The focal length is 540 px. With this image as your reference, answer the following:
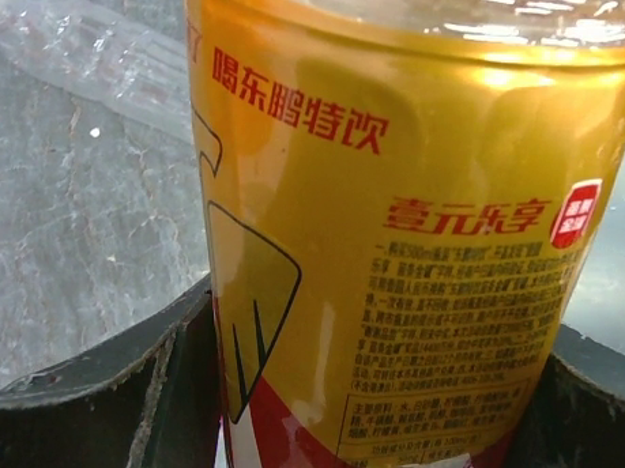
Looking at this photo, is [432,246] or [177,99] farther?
[177,99]

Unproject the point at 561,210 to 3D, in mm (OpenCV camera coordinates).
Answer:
(30, -3, 61)

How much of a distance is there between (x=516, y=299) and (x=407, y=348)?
1.6cm

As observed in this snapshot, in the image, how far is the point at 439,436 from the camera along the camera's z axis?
82 mm

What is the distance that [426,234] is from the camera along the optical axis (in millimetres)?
60

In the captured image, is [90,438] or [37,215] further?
[37,215]

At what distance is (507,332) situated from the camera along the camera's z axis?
0.237 ft

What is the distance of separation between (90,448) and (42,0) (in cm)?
39.6

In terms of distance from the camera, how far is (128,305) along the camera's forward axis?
1.268 feet

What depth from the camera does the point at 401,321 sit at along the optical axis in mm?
67

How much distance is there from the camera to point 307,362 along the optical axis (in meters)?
0.075

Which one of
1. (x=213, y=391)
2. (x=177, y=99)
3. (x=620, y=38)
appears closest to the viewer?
(x=620, y=38)

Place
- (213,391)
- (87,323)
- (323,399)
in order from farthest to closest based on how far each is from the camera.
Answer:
(87,323)
(213,391)
(323,399)

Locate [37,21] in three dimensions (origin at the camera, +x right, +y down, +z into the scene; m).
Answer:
(-0.189, -0.147, 0.378)

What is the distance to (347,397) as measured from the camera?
0.247 feet

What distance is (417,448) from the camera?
0.082 metres

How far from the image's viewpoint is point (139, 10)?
0.450 m

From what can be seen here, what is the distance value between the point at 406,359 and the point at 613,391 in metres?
0.026

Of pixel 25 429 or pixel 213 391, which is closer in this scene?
pixel 25 429

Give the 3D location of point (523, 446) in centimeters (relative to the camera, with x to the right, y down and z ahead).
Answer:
(3.6, 3.6, 8.9)

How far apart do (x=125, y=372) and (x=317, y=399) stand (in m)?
0.028

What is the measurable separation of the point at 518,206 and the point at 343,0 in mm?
29

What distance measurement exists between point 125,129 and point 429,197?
402 mm
